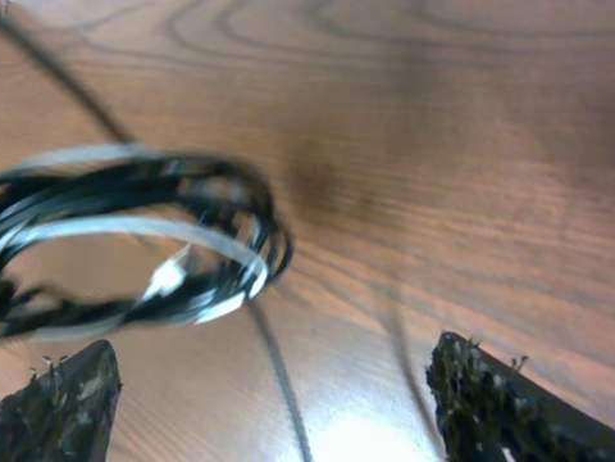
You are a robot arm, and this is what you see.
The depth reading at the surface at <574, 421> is 62 millimetres.
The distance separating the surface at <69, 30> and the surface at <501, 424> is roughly 714 millimetres.
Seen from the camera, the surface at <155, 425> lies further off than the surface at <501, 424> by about 288 millimetres.
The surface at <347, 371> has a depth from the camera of 291 millimetres.
